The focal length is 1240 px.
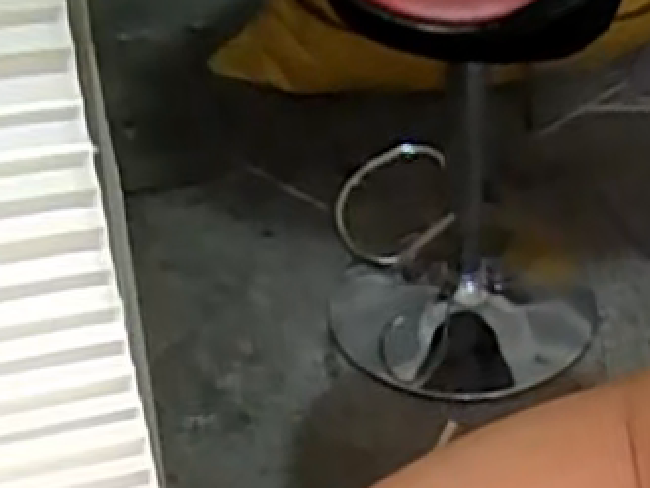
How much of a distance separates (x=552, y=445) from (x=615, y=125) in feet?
6.117

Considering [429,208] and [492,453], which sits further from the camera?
[429,208]

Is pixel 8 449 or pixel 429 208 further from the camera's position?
pixel 429 208

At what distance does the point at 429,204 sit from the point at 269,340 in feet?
0.972

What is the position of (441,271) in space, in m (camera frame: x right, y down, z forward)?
(0.174, 0.041, 1.831)

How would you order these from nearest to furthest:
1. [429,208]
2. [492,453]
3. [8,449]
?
[492,453] → [8,449] → [429,208]

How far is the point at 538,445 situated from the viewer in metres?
0.371

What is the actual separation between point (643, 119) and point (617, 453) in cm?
189.5

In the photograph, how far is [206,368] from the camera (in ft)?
5.632

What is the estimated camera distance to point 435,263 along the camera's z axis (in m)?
1.808

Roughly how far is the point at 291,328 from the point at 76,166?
1.418 meters

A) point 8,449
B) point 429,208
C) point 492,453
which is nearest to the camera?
point 492,453

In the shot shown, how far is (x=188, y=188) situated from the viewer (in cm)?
203.7

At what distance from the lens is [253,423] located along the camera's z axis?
5.400ft

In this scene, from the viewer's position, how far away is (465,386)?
1.681 meters

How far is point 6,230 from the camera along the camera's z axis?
0.367 metres

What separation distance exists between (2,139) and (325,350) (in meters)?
1.420

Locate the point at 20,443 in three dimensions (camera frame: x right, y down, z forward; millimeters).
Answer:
(-98, 65, 414)

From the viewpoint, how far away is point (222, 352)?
1733mm

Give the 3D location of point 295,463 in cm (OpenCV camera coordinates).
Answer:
(-3.7, 28.4, 160.6)

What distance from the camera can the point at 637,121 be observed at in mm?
2174
